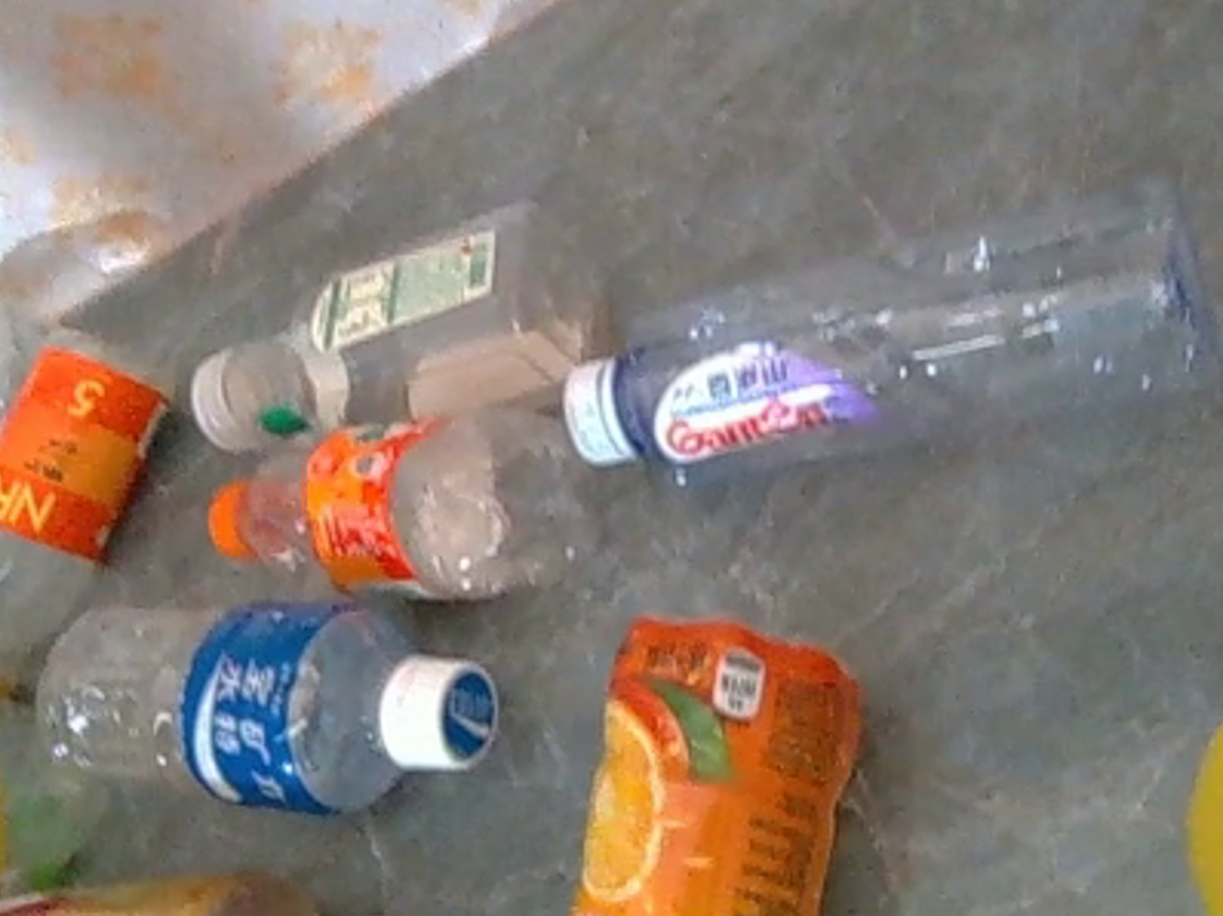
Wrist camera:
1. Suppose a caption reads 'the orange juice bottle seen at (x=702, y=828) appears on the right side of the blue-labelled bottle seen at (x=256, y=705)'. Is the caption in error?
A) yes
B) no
B
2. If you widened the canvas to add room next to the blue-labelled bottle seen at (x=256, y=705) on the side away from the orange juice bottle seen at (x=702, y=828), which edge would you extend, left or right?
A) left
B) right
A
